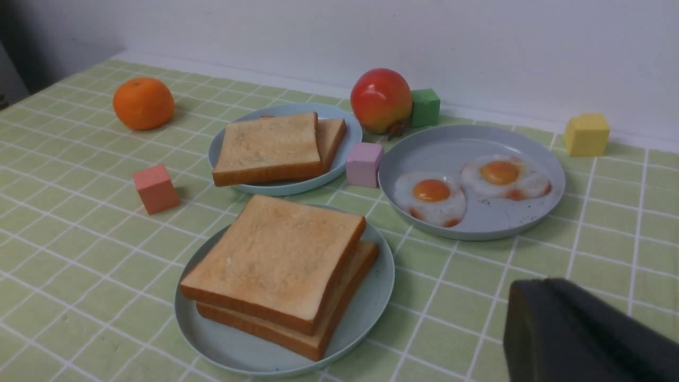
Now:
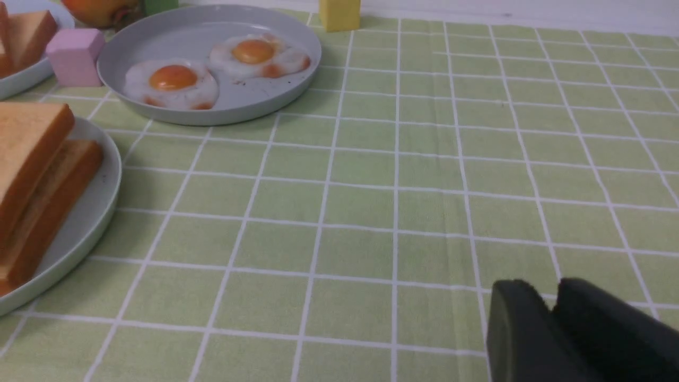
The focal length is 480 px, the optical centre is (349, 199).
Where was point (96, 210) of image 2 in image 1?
[371, 301]
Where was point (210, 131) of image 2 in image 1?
[457, 245]
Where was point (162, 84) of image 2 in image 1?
[422, 195]
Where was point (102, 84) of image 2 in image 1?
[377, 186]
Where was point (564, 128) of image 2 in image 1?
out of view
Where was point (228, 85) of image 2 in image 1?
[475, 202]
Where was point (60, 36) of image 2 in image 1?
[354, 147]
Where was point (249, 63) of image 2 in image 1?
[495, 184]
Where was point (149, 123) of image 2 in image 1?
[410, 228]
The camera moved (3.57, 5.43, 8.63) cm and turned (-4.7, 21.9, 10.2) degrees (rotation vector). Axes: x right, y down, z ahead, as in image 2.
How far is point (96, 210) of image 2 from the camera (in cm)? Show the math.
Match in image 1: (371, 301)
Lens distortion: small
Corrected for the turn = (371, 301) rotated by (4.7, -21.9, -10.2) degrees = (199, 275)
Parallax in x = 199 - 96 = 103 px
Pixels from centre = 199 - 349 = -150 px
Depth = (focal length · move right - pixels from centre · move ahead) / parallax = (480 · 3.57 - (-150) · 8.63) / 103 = (1713.6 - (-1294.5)) / 103 = 3008.1 / 103 = 29.2 cm
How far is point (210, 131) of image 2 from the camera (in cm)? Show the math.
Match in image 1: (457, 245)
Lens distortion: small
Corrected for the turn = (457, 245) rotated by (4.7, -21.9, -10.2) degrees = (275, 202)
Parallax in y = 202 - 131 = 71 px
Pixels from centre = 202 - 199 = 3 px
Depth = (focal length · move down - pixels from centre · move ahead) / parallax = (480 · 5.43 - 3 · 8.63) / 71 = (2606.4 - 25.89) / 71 = 2580.51 / 71 = 36.3 cm
